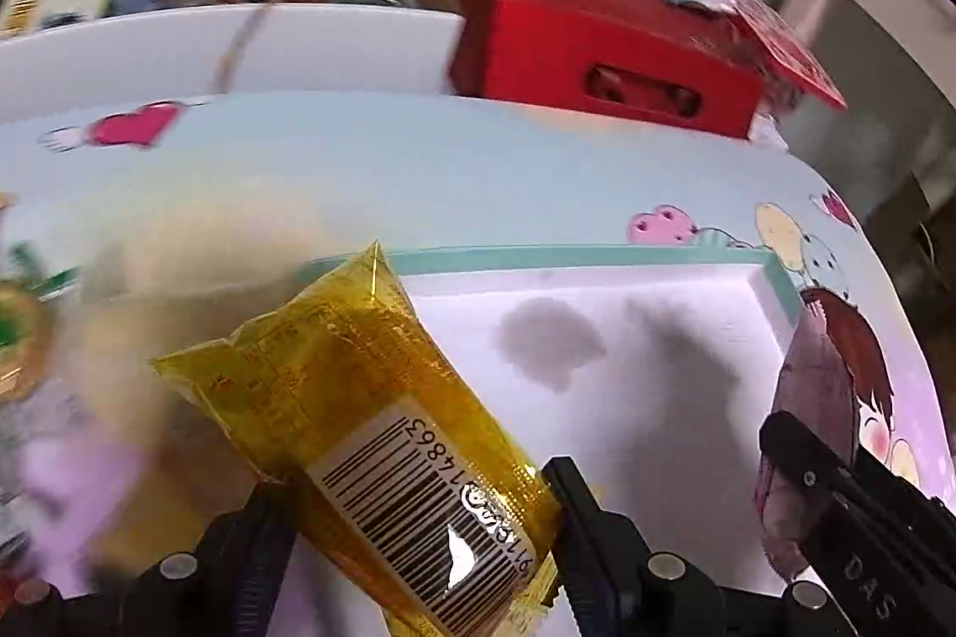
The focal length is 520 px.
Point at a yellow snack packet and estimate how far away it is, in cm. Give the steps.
Pixel: (332, 389)
Opposite edges: (295, 521), (473, 396)
Span in pixels = √((473 − 295)² + (521 − 396)²) = 218 px
True span ≈ 4.6 cm
Distance = focal length × true span ÷ span in pixels = 520 × 4.6 ÷ 218 = 11.0 cm
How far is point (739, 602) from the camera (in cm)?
6.6
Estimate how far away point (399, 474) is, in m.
0.098
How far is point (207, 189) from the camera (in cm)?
23.5
